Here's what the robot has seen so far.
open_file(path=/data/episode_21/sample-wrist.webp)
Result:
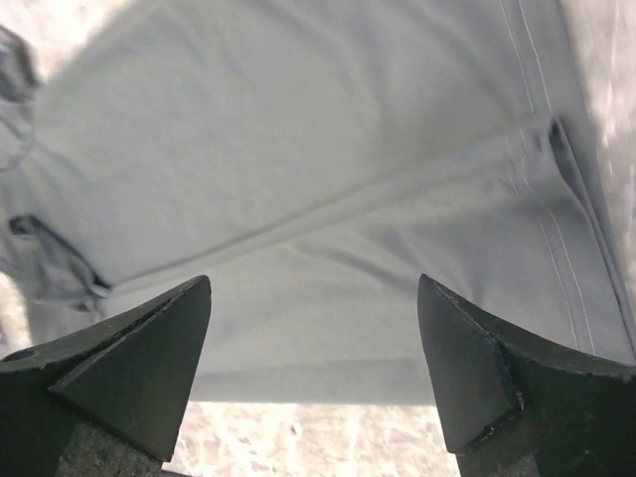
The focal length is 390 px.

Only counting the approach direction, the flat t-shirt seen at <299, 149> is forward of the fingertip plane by 0.108 metres.
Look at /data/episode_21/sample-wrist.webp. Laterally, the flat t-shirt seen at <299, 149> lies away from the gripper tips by 0.011 metres left.
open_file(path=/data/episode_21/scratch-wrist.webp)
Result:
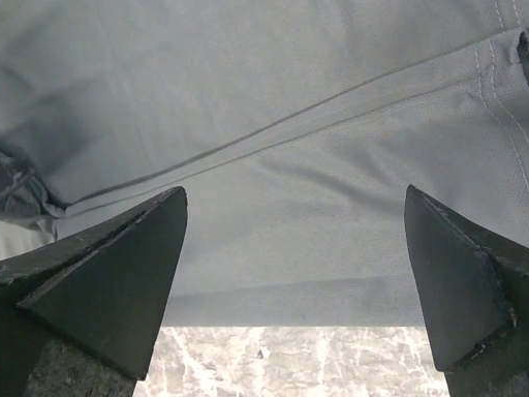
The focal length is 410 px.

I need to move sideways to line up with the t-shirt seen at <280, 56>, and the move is 0.011 metres left.
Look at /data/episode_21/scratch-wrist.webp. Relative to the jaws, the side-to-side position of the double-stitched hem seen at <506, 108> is 0.095 metres right.
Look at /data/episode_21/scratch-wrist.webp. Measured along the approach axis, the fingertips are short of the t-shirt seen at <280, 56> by 0.102 metres.
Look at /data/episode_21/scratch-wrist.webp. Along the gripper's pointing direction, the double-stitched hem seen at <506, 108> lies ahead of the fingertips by 0.049 metres.
